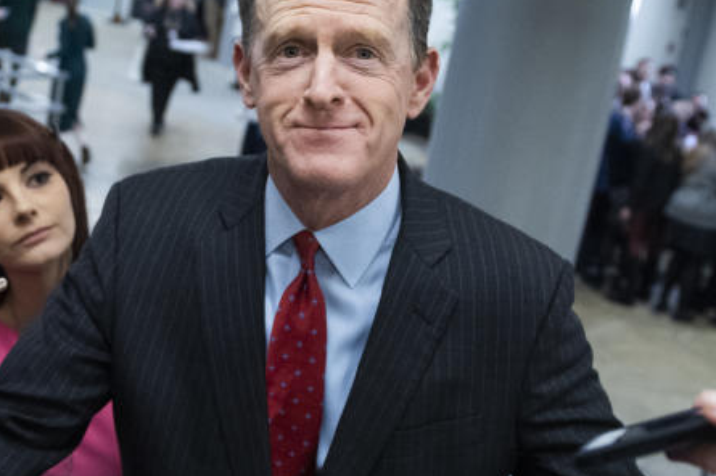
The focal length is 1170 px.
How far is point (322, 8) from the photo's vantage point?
5.05 feet

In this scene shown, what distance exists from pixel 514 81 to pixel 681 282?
22.7 ft

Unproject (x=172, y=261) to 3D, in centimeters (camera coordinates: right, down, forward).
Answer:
(-24, 3, 153)

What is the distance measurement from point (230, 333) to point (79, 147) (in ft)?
35.6

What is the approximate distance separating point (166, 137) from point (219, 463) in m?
13.2

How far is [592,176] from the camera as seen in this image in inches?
196

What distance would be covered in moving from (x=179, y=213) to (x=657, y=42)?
843 inches

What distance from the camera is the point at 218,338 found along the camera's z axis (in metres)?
1.49

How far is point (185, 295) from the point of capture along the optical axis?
1514 millimetres

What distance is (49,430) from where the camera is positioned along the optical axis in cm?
148

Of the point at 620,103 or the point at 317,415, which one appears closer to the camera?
the point at 317,415

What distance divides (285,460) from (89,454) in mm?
693

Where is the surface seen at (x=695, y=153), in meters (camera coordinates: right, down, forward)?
(2.93, -0.73, 10.33)

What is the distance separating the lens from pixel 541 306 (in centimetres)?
152

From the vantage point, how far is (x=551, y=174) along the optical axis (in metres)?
4.71

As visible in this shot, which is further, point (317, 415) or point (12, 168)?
point (12, 168)

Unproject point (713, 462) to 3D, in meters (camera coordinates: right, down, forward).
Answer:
(0.35, 0.22, 1.15)

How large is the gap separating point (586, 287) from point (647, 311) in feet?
2.63

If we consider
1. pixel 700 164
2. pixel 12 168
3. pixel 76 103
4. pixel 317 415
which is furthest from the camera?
pixel 76 103

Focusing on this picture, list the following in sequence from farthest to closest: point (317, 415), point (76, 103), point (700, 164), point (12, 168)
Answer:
point (76, 103) > point (700, 164) > point (12, 168) > point (317, 415)

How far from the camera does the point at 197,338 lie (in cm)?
150

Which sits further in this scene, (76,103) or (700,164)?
(76,103)

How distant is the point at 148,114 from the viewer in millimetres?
15708
